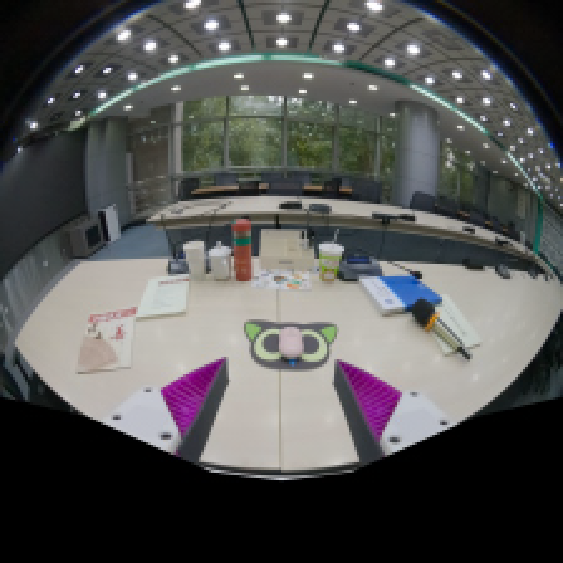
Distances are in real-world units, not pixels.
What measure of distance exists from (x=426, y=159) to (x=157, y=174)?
5955 millimetres

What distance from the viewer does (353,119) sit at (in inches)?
165.92

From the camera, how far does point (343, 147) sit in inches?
181.73

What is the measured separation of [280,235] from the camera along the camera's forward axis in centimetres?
94.4

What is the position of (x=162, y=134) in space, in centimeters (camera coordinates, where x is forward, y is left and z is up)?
(378.8, 289.3, 353.5)

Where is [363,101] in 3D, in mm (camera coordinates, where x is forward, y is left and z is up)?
(3587, -1933, 4257)

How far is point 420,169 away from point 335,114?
2.610 meters

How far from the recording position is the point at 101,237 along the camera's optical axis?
10.366 feet

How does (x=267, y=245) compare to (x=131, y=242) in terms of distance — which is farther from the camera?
(x=131, y=242)

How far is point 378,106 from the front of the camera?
363.0 centimetres

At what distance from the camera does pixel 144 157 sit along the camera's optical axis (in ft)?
13.060

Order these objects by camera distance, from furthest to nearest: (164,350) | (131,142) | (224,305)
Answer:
(131,142) → (224,305) → (164,350)

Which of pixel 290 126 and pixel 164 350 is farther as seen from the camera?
pixel 290 126

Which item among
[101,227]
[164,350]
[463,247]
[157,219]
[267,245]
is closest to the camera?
[164,350]

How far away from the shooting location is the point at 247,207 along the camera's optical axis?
2.004 m

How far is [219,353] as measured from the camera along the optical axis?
50.5cm

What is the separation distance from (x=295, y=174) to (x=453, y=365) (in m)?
5.001

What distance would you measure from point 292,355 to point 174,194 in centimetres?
543.5

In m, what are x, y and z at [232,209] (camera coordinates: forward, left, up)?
(1.900, 0.449, 0.646)

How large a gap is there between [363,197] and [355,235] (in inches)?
50.78

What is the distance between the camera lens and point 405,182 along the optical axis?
11.248ft

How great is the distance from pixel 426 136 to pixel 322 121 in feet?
8.404

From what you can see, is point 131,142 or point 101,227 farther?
point 131,142
